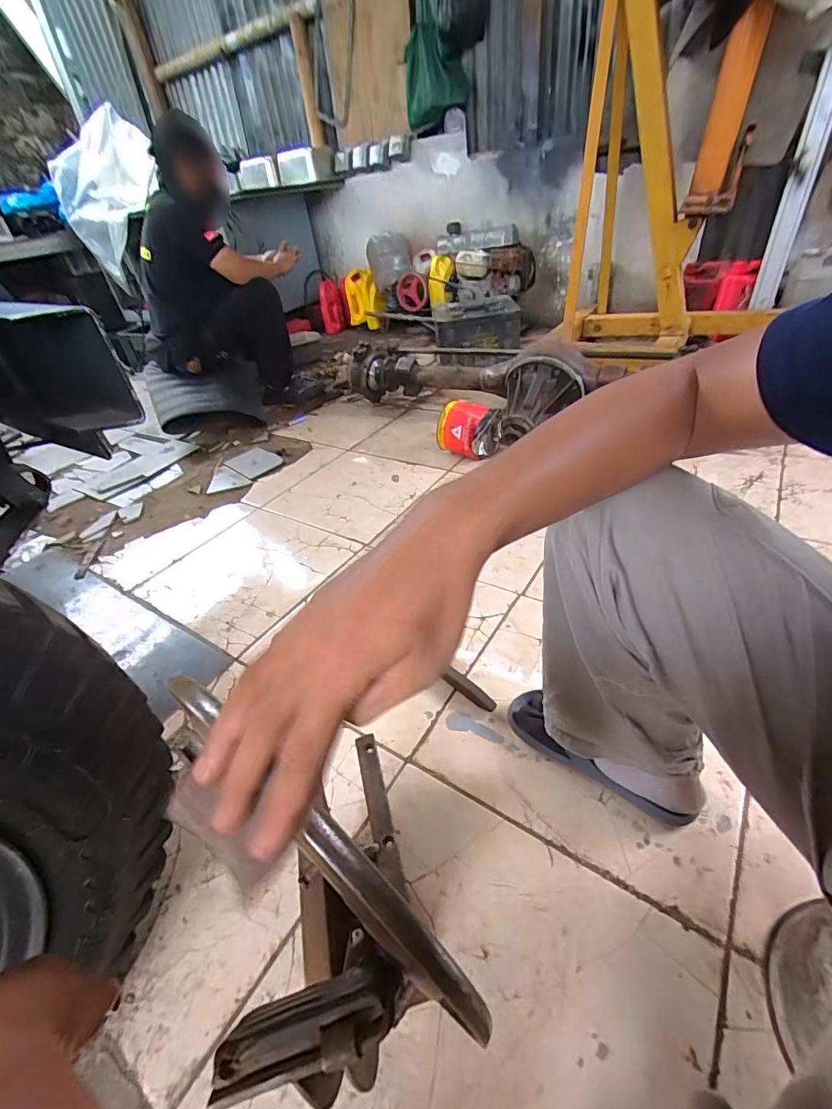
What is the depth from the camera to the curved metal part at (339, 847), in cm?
22.7
